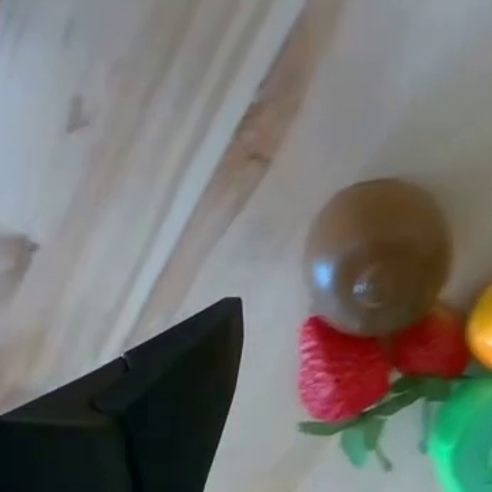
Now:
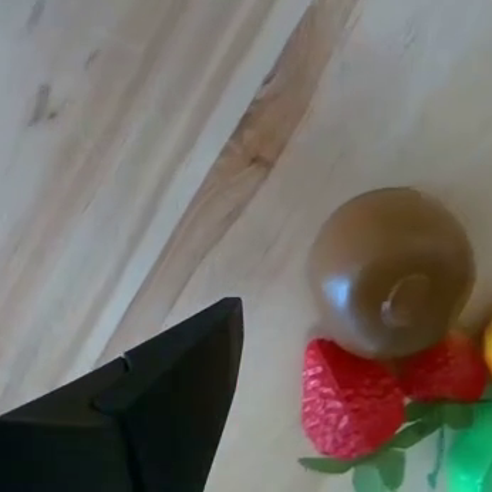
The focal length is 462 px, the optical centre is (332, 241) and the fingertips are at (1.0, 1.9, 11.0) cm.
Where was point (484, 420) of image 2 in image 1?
[461, 393]
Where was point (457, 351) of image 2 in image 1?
[440, 331]
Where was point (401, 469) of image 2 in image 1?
[380, 434]
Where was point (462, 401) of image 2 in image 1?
[443, 376]
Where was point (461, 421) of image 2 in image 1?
[440, 394]
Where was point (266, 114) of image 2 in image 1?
[262, 116]
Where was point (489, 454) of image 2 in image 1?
[462, 422]
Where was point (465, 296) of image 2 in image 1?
[445, 281]
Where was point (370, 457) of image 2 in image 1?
[356, 422]
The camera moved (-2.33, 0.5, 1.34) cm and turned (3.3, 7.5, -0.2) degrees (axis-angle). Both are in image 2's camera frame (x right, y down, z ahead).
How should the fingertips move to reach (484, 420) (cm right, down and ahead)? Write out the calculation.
Same point in image 1: (461, 393)
Lens distortion: small
Corrected for the turn = (461, 393) rotated by (-3.3, -7.5, 0.2) degrees = (399, 419)
Parallax in x = 399 - 484 = -85 px
Pixels from centre = 399 - 332 = 67 px
Depth = (focal length × move right - pixels from centre × move ahead) / parallax = (462 × (-2.33) - 67 × 1.34) / (-85) = (-1076.46 - 89.78) / (-85) = -1166.24 / (-85) = 13.7 cm
Right of the camera = (x - centre x) × depth / focal length = (484 - 332) × 13.7 / 462 = 4.5 cm
Down from the camera = (y - centre y) × depth / focal length = (420 - 241) × 13.7 / 462 = 5.3 cm
From the fingertips = (right, down, depth) - fingertips = (4.5, 5.3, 13.7) - (1.0, 1.9, 11.0) = (3.5, 3.4, 2.7) cm
Between the fingers? no
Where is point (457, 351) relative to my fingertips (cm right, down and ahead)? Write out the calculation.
Same point in image 1: (440, 331)
Lens distortion: small
Corrected for the turn = (440, 331) rotated by (-3.3, -7.5, 0.2) degrees = (378, 357)
Parallax in x = 378 - 457 = -79 px
Pixels from centre = 378 - 332 = 46 px
Depth = (focal length × move right - pixels from centre × move ahead) / parallax = (462 × (-2.33) - 46 × 1.34) / (-79) = (-1076.46 - 61.64) / (-79) = -1138.1 / (-79) = 14.4 cm
Right of the camera = (x - centre x) × depth / focal length = (457 - 332) × 14.4 / 462 = 3.9 cm
Down from the camera = (y - centre y) × depth / focal length = (351 - 241) × 14.4 / 462 = 3.4 cm
From the fingertips = (right, down, depth) - fingertips = (3.9, 3.4, 14.4) - (1.0, 1.9, 11.0) = (2.9, 1.5, 3.4) cm
Between the fingers? no
